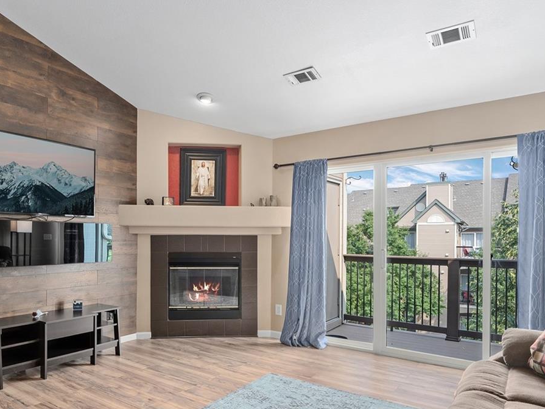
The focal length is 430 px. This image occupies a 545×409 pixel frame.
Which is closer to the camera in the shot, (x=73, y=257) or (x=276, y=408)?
(x=276, y=408)

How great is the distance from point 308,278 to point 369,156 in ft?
4.83

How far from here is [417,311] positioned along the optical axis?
4.89 meters

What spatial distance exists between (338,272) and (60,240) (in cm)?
326

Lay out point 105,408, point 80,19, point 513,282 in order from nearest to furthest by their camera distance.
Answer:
point 105,408
point 80,19
point 513,282

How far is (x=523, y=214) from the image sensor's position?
4.06 metres

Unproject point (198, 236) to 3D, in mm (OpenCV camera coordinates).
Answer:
(-906, 384, 5050)

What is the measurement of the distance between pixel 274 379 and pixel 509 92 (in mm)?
3146

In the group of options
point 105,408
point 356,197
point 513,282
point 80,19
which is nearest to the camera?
point 105,408

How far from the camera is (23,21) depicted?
3.62 metres

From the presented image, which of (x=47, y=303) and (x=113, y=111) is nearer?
(x=47, y=303)

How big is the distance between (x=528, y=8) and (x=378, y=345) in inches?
126

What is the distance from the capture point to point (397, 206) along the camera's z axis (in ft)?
16.1

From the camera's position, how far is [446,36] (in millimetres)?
3374

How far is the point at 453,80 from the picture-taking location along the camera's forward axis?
3.97m

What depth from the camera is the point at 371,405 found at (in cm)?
319

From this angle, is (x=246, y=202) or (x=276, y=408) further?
(x=246, y=202)

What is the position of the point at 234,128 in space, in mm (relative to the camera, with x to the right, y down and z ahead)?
(-495, -897, 5237)

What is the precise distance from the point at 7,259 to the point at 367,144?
12.3 feet

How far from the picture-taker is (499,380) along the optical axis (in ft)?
8.10

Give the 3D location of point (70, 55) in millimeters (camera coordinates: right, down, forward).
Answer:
(-1972, -1454, 4028)

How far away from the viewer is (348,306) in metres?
5.40

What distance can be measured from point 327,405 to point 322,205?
2.36 meters
